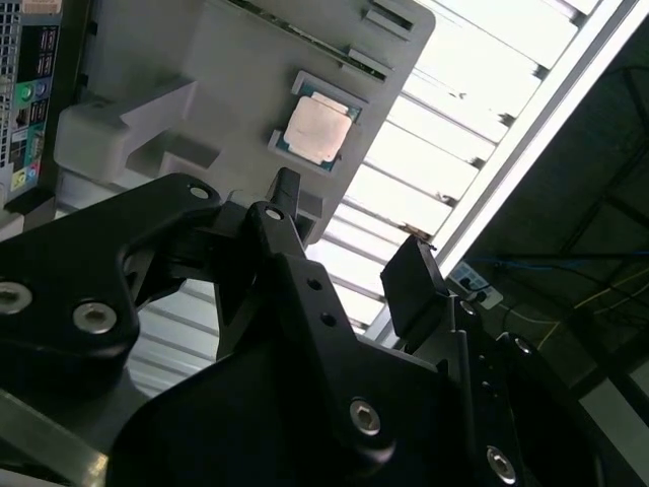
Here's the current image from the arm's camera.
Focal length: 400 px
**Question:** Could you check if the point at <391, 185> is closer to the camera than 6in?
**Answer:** no

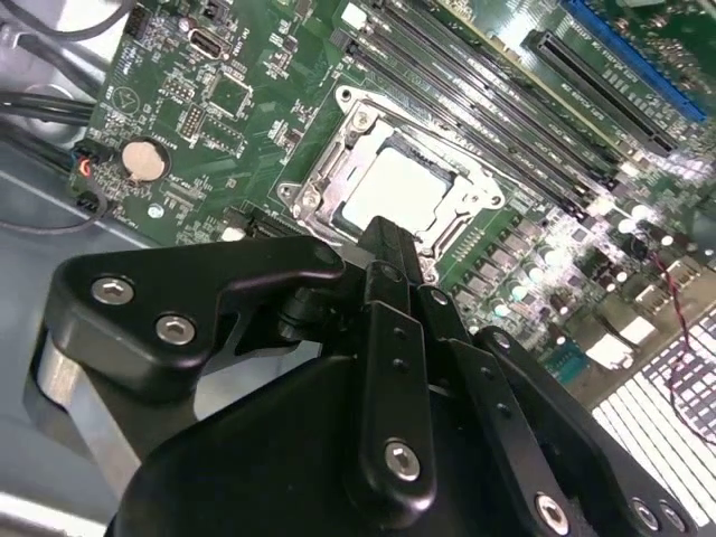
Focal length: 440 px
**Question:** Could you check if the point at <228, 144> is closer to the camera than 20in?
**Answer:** yes

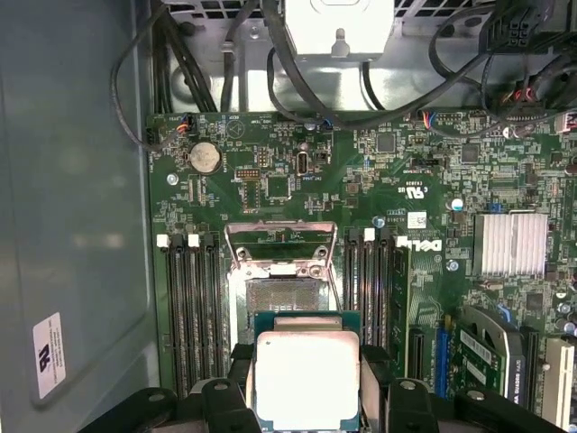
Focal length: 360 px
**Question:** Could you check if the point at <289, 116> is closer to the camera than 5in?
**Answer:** no

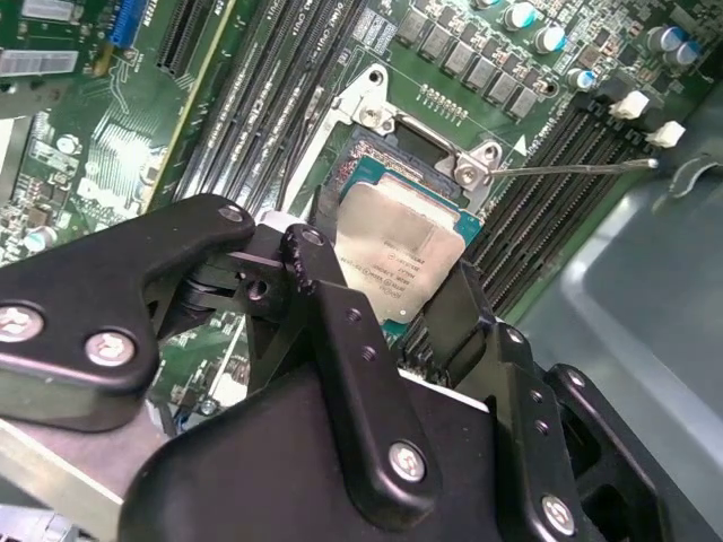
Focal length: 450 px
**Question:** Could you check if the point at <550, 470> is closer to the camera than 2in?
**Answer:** no

